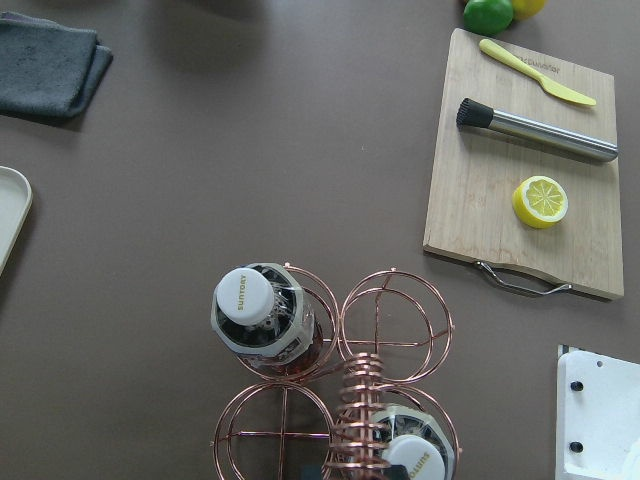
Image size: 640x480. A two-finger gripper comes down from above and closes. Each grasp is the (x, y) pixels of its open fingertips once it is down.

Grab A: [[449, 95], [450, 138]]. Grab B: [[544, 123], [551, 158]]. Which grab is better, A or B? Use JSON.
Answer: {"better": "B", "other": "slips"}

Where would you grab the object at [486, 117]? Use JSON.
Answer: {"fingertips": [[514, 110], [516, 152]]}

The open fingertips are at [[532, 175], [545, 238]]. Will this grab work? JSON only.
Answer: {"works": true}

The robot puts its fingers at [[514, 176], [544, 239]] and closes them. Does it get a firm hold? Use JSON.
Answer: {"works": true}

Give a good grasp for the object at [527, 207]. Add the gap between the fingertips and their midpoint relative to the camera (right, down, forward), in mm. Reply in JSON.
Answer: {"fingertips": [[513, 178], [558, 231]], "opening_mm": 81, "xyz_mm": [257, -45, 555]}

